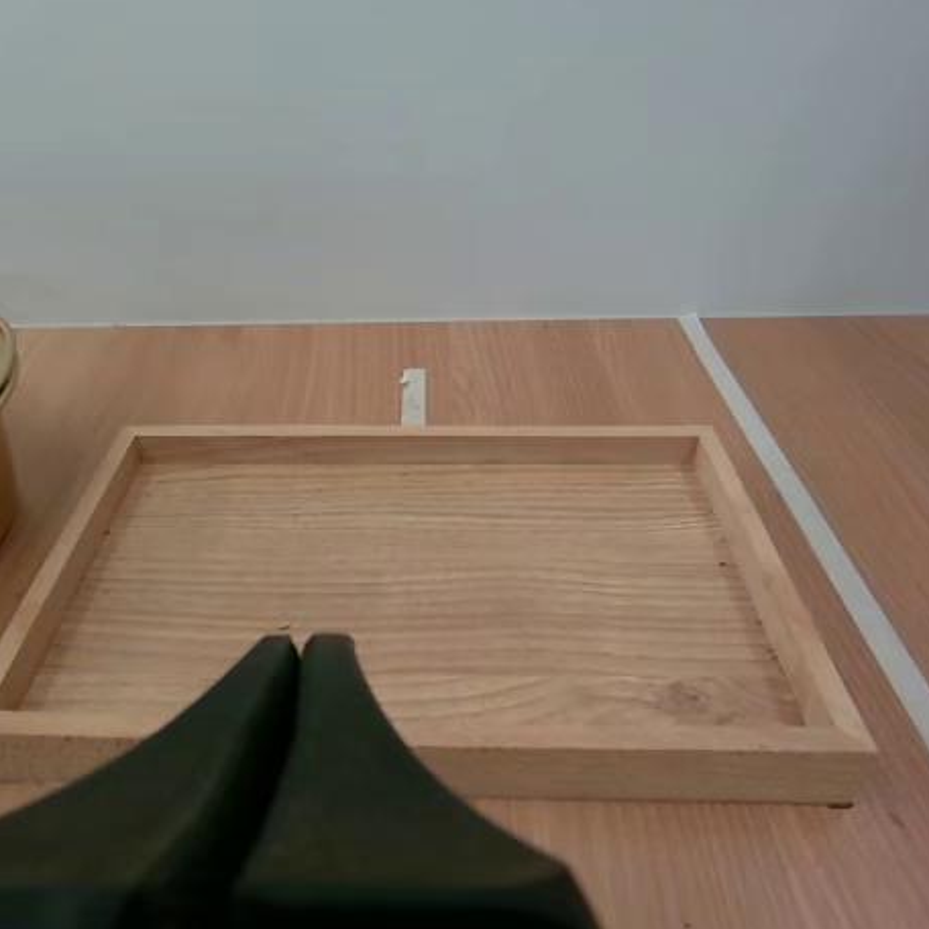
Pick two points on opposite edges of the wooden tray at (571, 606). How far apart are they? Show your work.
Actual size ≈ 26.0 cm
Edges: (23, 603), (809, 616)
Apparent size = √((809 - 23)² + (616 - 603)²) = 786 px
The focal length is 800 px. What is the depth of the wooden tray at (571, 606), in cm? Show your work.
Distance from the camera = focal length × actual size / apparent size = 800 × 26.0 / 786 = 26.5 cm
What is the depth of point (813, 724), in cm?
23.1
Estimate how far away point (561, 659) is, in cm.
26.2
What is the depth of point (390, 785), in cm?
7.3
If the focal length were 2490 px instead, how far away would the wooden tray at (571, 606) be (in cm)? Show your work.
Distance from the camera = focal length × actual size / apparent size = 2490 × 26.0 / 786 = 82.4 cm
